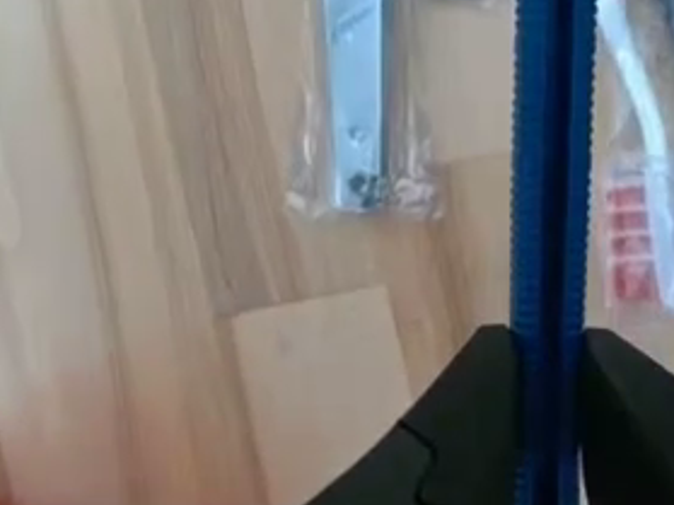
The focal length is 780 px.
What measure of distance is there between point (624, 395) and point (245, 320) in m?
0.14

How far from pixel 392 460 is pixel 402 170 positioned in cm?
12.6

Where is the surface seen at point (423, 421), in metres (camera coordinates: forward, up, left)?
(0.077, -0.017, -0.009)

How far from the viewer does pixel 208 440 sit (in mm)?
211

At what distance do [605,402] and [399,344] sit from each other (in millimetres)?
115

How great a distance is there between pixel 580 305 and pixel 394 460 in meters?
0.04

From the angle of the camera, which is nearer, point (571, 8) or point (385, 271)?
point (571, 8)

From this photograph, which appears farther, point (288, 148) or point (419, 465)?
point (288, 148)

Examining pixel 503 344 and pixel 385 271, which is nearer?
pixel 503 344

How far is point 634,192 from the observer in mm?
175

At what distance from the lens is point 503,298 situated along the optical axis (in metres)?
0.19

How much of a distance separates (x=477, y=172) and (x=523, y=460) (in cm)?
9.9

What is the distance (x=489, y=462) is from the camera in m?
0.07

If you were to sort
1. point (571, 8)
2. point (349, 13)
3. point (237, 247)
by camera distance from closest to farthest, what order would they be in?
point (571, 8), point (349, 13), point (237, 247)

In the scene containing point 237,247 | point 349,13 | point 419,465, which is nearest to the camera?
point 419,465

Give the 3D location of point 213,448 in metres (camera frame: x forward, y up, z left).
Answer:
(0.210, -0.050, 0.030)

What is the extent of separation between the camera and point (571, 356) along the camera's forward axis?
97mm

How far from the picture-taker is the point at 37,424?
0.22 m

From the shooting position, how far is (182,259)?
209 mm

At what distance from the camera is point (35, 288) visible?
0.724 feet

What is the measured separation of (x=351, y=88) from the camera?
0.610 ft

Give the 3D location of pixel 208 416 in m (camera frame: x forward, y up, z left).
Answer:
(0.210, -0.042, 0.032)

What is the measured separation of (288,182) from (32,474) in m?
0.10
